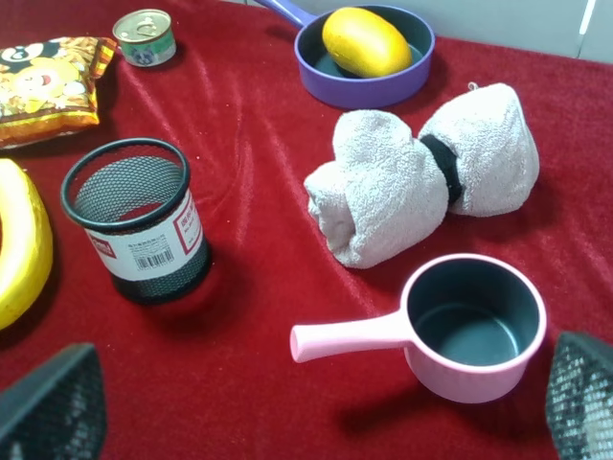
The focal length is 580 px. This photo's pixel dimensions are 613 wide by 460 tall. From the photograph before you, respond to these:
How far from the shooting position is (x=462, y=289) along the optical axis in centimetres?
41.8

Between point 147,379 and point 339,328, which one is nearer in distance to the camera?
point 339,328

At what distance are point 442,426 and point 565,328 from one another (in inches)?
4.68

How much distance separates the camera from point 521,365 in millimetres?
347

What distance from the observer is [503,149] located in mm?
441

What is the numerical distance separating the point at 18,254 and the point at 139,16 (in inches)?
13.38

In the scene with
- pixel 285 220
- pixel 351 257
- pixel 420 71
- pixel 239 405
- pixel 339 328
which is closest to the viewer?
pixel 339 328

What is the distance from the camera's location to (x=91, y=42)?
0.645 metres

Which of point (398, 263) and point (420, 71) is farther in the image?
point (420, 71)

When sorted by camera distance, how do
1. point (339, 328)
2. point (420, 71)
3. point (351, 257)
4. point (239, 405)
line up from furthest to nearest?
1. point (420, 71)
2. point (351, 257)
3. point (239, 405)
4. point (339, 328)

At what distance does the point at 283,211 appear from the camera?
50.9 cm

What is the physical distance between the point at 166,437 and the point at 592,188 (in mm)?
397

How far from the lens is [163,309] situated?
45.4 centimetres

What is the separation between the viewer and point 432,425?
1.237ft

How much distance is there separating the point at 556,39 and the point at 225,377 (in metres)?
0.503

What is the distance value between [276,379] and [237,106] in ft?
1.036

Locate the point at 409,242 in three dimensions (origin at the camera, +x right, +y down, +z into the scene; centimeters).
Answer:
(8.0, 0.8, 44.6)

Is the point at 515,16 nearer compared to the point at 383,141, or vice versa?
the point at 383,141

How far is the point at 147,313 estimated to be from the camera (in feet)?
1.485

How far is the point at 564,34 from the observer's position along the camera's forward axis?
625mm

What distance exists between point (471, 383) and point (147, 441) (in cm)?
21.4

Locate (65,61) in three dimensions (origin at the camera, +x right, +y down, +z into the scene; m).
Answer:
(-0.248, -0.177, 0.604)

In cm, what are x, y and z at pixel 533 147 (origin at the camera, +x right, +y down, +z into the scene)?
(18.0, -6.8, 46.0)
